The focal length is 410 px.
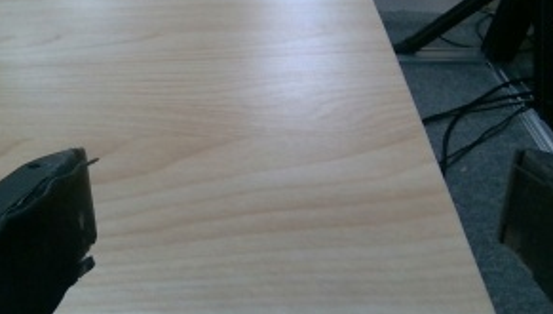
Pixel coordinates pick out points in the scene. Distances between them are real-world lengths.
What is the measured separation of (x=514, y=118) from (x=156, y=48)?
44.73 inches

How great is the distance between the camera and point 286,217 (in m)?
0.171

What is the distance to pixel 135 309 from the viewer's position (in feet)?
0.476

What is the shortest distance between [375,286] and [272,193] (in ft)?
0.183

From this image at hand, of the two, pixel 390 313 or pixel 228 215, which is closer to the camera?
pixel 390 313

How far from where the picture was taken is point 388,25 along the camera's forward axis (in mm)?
1481

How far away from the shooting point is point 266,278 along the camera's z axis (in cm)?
15.3

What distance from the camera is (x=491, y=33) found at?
1.291 metres

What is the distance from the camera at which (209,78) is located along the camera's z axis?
23.3 centimetres

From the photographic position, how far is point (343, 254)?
16.1 cm

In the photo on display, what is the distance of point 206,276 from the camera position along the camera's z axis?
0.154 meters

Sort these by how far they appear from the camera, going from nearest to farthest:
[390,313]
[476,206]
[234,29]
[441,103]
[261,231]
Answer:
[390,313] < [261,231] < [234,29] < [476,206] < [441,103]

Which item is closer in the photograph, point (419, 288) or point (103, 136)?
point (419, 288)

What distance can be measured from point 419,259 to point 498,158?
39.74 inches

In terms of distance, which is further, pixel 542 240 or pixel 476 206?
pixel 476 206

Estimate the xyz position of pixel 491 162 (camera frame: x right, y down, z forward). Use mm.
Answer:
(527, 13, 1032)

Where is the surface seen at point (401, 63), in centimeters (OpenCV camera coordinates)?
(39.5, -29.5, 130.5)

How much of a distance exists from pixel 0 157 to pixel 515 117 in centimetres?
123.2

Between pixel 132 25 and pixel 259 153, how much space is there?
147mm

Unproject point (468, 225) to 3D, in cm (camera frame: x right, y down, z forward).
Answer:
(41.3, 14.7, 91.0)

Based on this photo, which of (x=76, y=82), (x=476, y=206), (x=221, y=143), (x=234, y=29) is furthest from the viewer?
(x=476, y=206)

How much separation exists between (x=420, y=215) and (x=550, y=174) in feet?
0.324

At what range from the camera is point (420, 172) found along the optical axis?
7.41 inches
